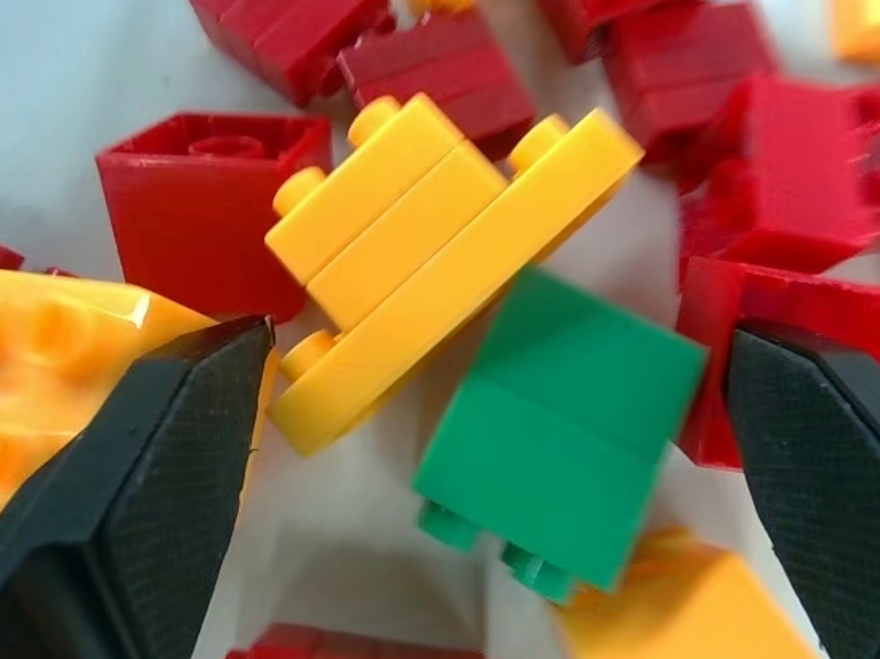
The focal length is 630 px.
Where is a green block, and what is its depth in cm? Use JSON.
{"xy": [558, 428], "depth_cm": 9.3}
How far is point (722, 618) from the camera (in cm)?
9.1
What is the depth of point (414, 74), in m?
0.122
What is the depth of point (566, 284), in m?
0.099
